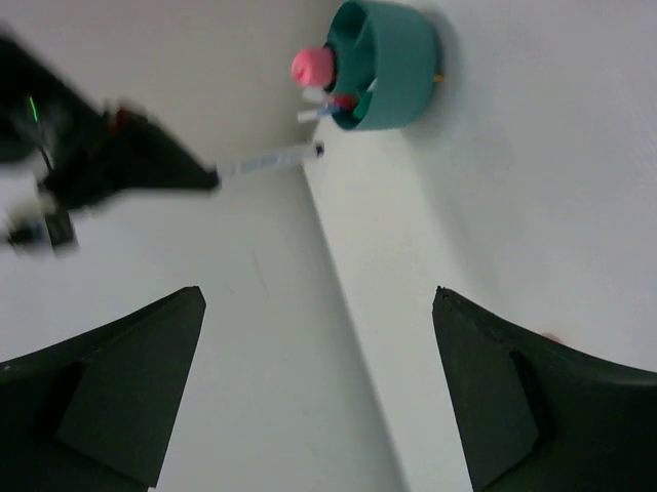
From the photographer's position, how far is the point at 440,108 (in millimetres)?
474

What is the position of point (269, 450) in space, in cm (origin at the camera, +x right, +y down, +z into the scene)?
(-11.4, 37.0, 72.5)

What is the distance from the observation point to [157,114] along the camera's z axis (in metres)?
0.825

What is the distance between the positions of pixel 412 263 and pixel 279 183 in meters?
0.505

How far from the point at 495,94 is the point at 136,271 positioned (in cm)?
69.0

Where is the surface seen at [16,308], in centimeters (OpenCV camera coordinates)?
(-54.1, 10.5, 68.3)

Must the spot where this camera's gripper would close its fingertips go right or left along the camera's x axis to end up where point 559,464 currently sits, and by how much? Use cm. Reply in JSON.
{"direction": "right", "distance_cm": 4.6}

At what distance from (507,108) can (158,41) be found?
0.594m

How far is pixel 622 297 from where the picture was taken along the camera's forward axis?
12.34 inches

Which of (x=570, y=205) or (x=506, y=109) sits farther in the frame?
(x=506, y=109)

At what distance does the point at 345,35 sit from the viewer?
1.478 feet

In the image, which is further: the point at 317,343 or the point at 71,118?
the point at 317,343

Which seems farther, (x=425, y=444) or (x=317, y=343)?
(x=317, y=343)

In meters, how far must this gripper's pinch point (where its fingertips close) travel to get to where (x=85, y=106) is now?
0.267

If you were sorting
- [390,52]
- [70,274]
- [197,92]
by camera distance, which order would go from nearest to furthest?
[390,52]
[70,274]
[197,92]

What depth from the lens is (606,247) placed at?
32.1 centimetres

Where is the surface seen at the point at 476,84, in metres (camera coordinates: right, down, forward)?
(0.152, -0.171, 0.420)

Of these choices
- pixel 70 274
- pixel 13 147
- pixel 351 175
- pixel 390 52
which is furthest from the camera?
pixel 70 274

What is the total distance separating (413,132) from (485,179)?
0.138 meters

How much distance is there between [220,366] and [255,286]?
6.86 inches

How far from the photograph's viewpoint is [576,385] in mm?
62

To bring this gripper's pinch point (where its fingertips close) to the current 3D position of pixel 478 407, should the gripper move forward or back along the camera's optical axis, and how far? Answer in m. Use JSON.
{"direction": "back", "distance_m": 0.046}

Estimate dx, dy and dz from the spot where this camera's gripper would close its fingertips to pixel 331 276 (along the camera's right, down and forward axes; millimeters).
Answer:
(4, 41, 660)

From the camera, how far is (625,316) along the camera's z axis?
31.3cm

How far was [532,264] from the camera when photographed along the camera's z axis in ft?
1.262

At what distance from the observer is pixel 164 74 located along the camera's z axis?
29.36 inches

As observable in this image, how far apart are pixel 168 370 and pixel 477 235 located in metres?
0.389
